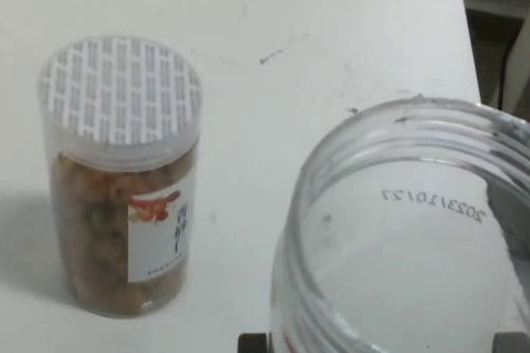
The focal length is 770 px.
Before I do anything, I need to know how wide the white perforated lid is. 6.1 centimeters
